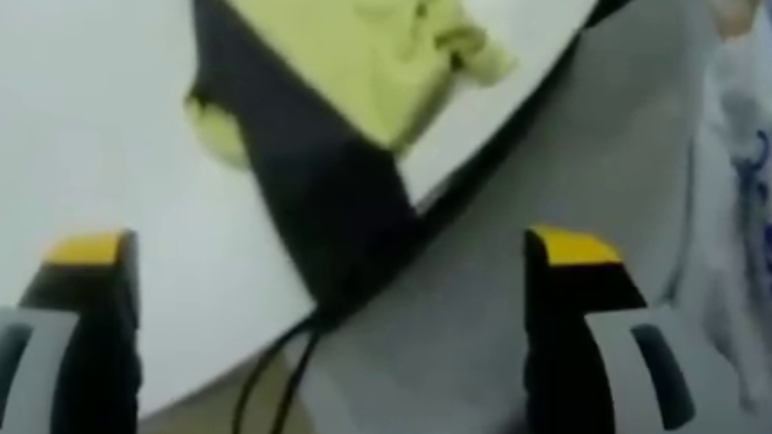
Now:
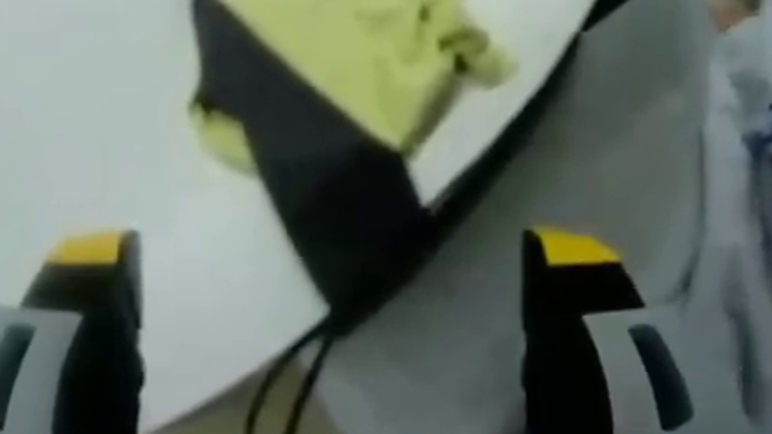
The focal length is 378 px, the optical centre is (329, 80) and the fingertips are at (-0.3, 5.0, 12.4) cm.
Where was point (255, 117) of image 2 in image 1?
[250, 112]
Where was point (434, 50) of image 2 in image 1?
[430, 47]
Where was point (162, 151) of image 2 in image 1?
[158, 145]
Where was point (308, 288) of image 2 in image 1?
[295, 284]
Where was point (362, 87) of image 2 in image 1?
[356, 84]
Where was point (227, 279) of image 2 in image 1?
[219, 273]
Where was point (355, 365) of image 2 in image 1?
[339, 363]
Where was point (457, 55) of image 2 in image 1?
[453, 53]
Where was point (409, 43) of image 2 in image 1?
[405, 40]
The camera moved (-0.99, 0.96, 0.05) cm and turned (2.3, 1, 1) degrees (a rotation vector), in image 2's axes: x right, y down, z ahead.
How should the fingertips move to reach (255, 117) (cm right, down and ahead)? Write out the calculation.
Match in image 1: (250, 112)
Lens distortion: small
Corrected for the turn = (250, 112) rotated by (-2.3, -1, -1) degrees = (243, 129)
Parallax in x = 243 - 255 = -12 px
Pixels from centre = 243 - 329 = -86 px
Depth = (focal length · move right - pixels from centre · move ahead) / parallax = (378 · (-0.99) - (-86) · 0.05) / (-12) = (-374.22 - (-4.3)) / (-12) = -369.92 / (-12) = 30.8 cm
Right of the camera = (x - centre x) · depth / focal length = (255 - 329) · 30.8 / 378 = -6.0 cm
Down from the camera = (y - centre y) · depth / focal length = (117 - 80) · 30.8 / 378 = 3.0 cm
From the fingertips = (right, down, depth) - fingertips = (-6.0, 3.0, 30.8) - (-0.3, 5.0, 12.4) = (-5.7, -2.0, 18.4) cm
Between the fingers? no
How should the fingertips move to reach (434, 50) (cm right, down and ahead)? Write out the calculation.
Match in image 1: (430, 47)
Lens distortion: small
Corrected for the turn = (430, 47) rotated by (-2.3, -1, -1) degrees = (422, 61)
Parallax in x = 422 - 434 = -12 px
Pixels from centre = 422 - 329 = 93 px
Depth = (focal length · move right - pixels from centre · move ahead) / parallax = (378 · (-0.99) - 93 · 0.05) / (-12) = (-374.22 - 4.65) / (-12) = -378.87 / (-12) = 31.6 cm
Right of the camera ≈ 9.1 cm
Down from the camera ≈ -2.6 cm
From the fingertips = (right, down, depth) - fingertips = (9.1, -2.6, 31.6) - (-0.3, 5.0, 12.4) = (9.4, -7.6, 19.2) cm
Between the fingers? no
